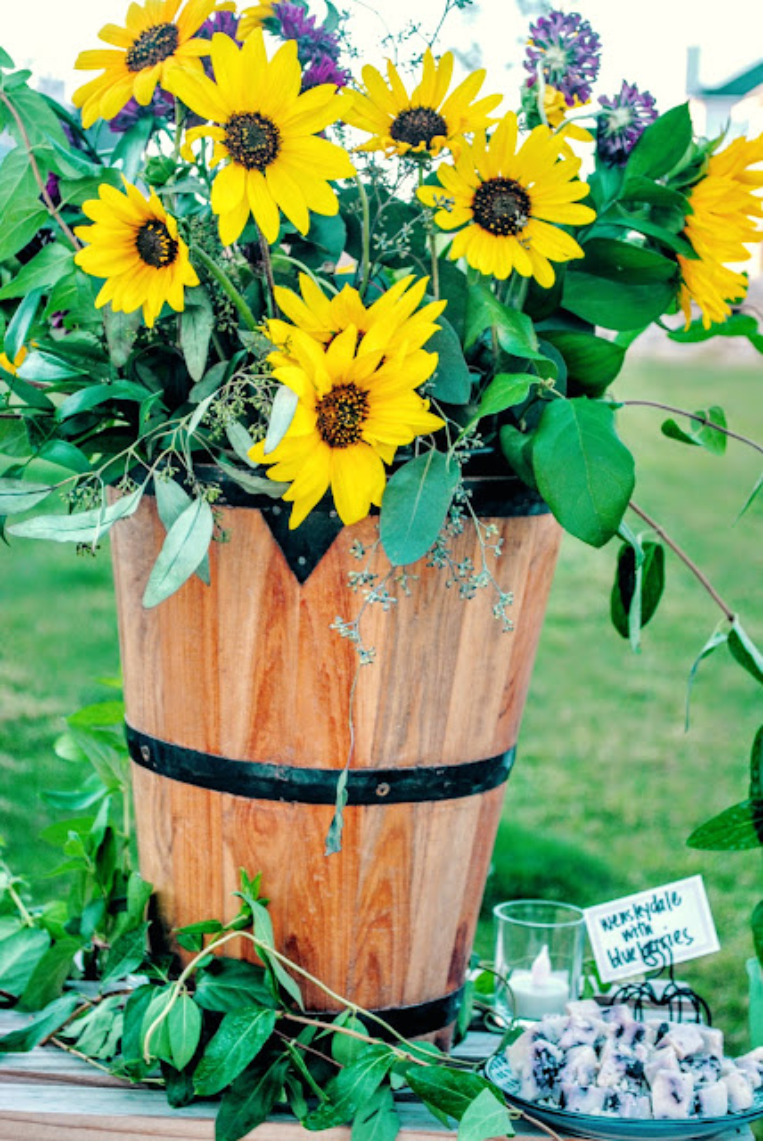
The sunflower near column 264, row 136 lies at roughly 116.9cm from the camera.
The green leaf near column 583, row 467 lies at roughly 118.2cm from the camera.
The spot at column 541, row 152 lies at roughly 119.8cm from the camera.
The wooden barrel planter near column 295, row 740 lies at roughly 129.3cm from the camera.
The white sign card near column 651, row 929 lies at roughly 152.3cm from the camera.
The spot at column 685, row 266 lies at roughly 130.6cm from the camera.
